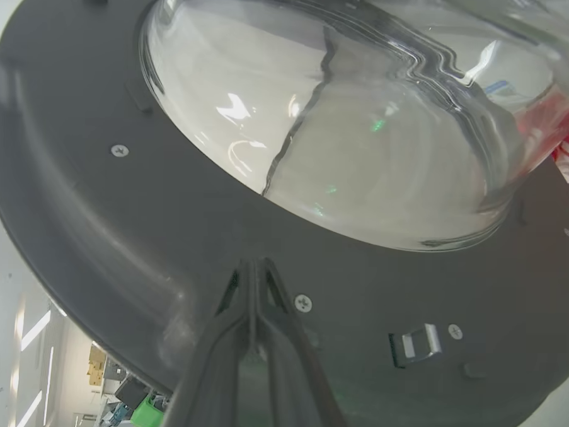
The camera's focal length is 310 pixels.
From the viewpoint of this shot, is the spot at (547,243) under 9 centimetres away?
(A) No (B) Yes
A
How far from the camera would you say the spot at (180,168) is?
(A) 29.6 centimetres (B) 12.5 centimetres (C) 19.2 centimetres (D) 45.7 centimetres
B
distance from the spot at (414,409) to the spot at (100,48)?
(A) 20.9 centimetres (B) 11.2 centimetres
A
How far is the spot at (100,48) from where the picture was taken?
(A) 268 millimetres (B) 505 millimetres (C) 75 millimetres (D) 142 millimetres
D
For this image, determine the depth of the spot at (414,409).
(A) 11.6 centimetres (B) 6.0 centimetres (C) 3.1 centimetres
A
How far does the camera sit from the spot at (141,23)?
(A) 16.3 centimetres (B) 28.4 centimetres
A
